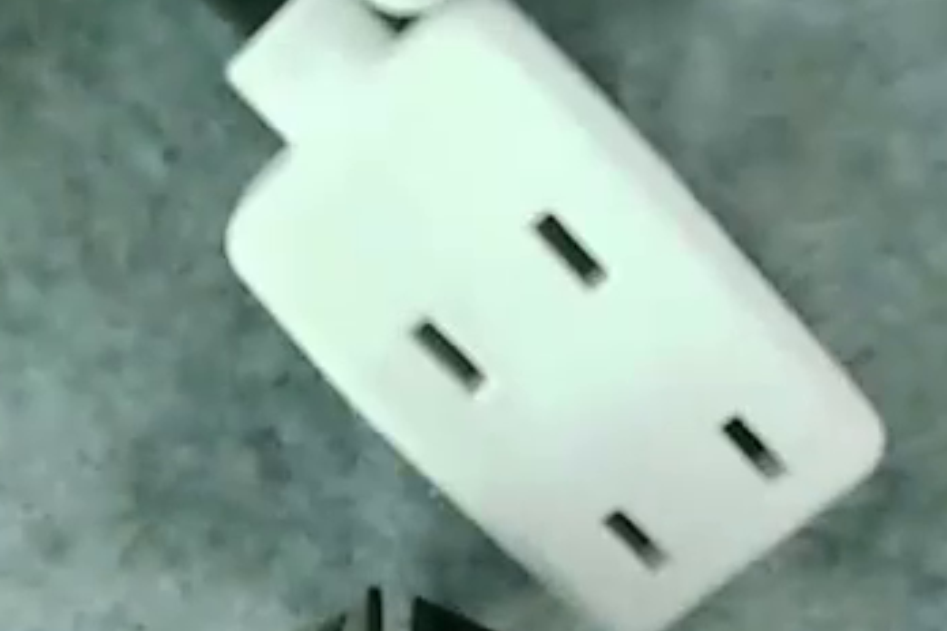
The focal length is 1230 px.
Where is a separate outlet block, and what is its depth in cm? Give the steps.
Location: (472, 243)
Edges: (272, 25), (757, 554)
Span in the image = √((757 - 272)² + (554 - 25)²) = 718 px
Physical span ≈ 5.5 cm
Depth = focal length · physical span / span in the image = 1230 · 5.5 / 718 = 9.4 cm
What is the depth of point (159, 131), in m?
0.11
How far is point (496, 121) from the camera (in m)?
0.09
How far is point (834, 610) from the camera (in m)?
0.13
